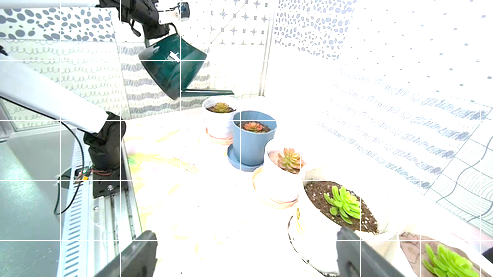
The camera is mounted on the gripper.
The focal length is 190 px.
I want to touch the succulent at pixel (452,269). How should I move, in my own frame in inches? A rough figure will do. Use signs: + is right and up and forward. (11, -8, 4)
